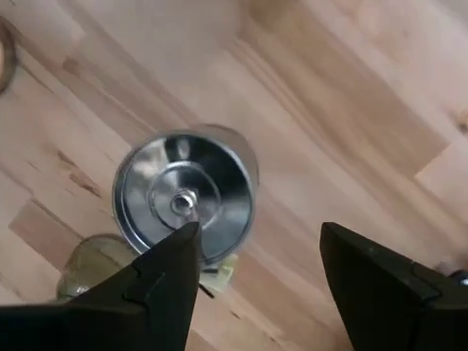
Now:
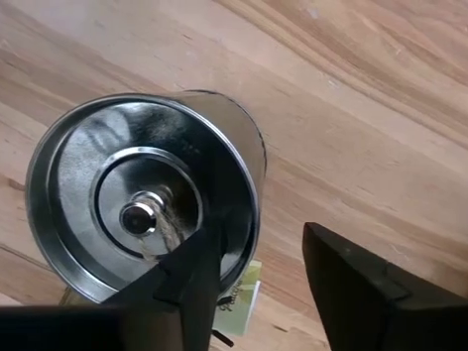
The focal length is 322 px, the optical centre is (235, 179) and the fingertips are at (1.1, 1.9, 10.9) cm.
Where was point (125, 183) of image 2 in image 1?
[176, 182]
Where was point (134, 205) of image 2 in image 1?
[181, 196]
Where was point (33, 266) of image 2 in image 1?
[54, 221]
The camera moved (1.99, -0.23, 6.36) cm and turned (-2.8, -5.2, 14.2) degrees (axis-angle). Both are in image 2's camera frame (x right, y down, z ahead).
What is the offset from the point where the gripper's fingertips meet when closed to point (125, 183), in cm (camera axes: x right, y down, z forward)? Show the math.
Match in image 1: (176, 182)
Lens distortion: small
Corrected for the turn = (176, 182) rotated by (2.8, 5.2, -14.2) degrees = (206, 177)
Parallax in x = 206 - 125 = 81 px
Pixels from centre = 206 - 235 = -29 px
Depth = (focal length × move right - pixels from centre × move ahead) / parallax = (322 × 1.99 - (-29) × 6.36) / 81 = (640.78 - (-184.44)) / 81 = 825.22 / 81 = 10.2 cm
Right of the camera = (x - centre x) × depth / focal length = (125 - 235) × 10.2 / 322 = -3.5 cm
Down from the camera = (y - centre y) × depth / focal length = (183 - 179) × 10.2 / 322 = 0.1 cm
From the fingertips = (right, down, depth) - fingertips = (-3.5, 0.1, 10.2) - (1.1, 1.9, 10.9) = (-4.6, -1.8, -0.7) cm
Between the fingers? no
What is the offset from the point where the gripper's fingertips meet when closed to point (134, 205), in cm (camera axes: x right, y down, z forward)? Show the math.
Match in image 1: (181, 196)
Lens distortion: small
Corrected for the turn = (181, 196) rotated by (2.8, 5.2, -14.2) degrees = (214, 189)
Parallax in x = 214 - 134 = 80 px
Pixels from centre = 214 - 235 = -21 px
Depth = (focal length × move right - pixels from centre × move ahead) / parallax = (322 × 1.99 - (-21) × 6.36) / 80 = (640.78 - (-133.56)) / 80 = 774.34 / 80 = 9.7 cm
Right of the camera = (x - centre x) × depth / focal length = (134 - 235) × 9.7 / 322 = -3.0 cm
Down from the camera = (y - centre y) × depth / focal length = (205 - 179) × 9.7 / 322 = 0.8 cm
From the fingertips = (right, down, depth) - fingertips = (-3.0, 0.8, 9.7) - (1.1, 1.9, 10.9) = (-4.1, -1.1, -1.2) cm
Between the fingers? maybe
